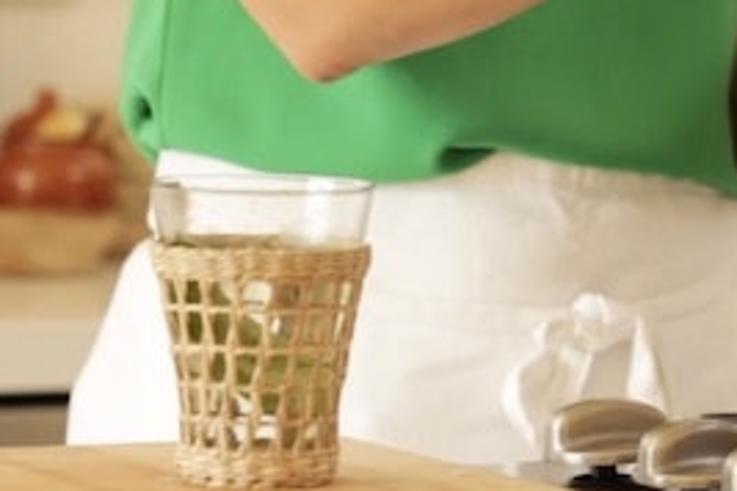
How far into the scene is the spot at pixel (685, 100), counting from the camera? (Unit: meters) 2.40 m
What's the depth to the drinking glass? (Unit: meters) 1.90 m
Can you see whether the spot at pixel (429, 208) or the spot at pixel (213, 428) is farther from the camera? the spot at pixel (429, 208)
